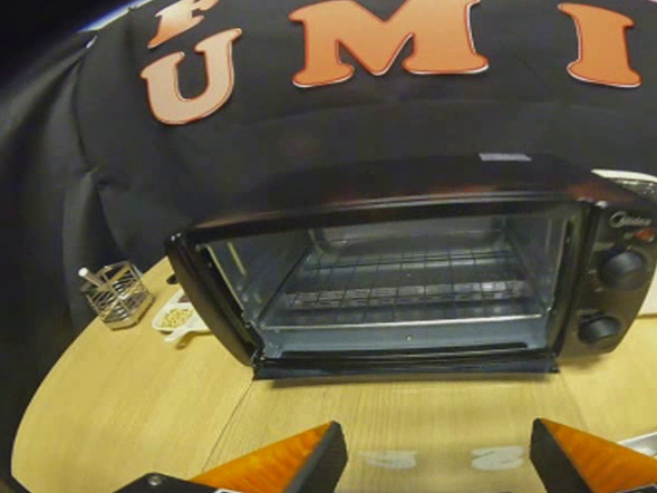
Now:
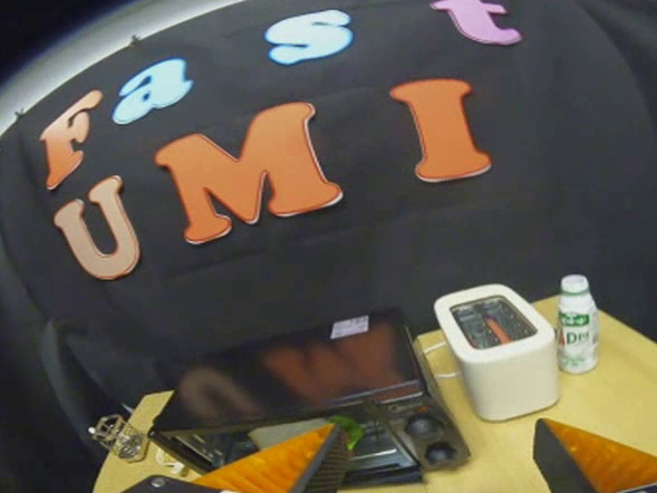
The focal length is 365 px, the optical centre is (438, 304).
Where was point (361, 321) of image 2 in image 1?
[518, 155]
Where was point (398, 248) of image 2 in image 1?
[535, 120]
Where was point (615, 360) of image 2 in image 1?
out of view
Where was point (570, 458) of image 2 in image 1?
on the gripper
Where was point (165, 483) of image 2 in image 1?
on the gripper
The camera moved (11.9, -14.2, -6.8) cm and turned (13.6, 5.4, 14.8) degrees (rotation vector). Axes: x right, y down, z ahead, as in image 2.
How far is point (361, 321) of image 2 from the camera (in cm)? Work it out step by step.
Same point in image 1: (518, 155)
Lens distortion: too large to triangulate
Estimated depth ~ 49.7 cm
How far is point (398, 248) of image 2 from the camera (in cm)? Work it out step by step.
Same point in image 1: (535, 120)
Lens distortion: too large to triangulate
Estimated depth ~ 75.9 cm
